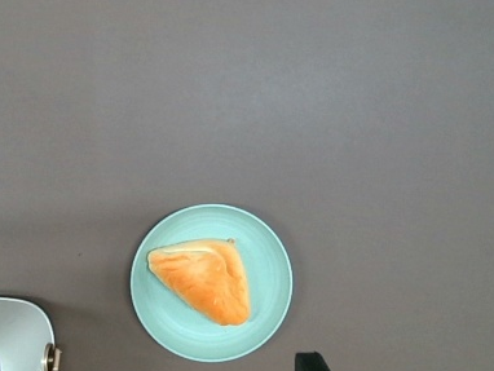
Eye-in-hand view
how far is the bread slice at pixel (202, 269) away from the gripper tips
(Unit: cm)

44 centimetres

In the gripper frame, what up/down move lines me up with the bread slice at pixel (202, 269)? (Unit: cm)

down: 11 centimetres

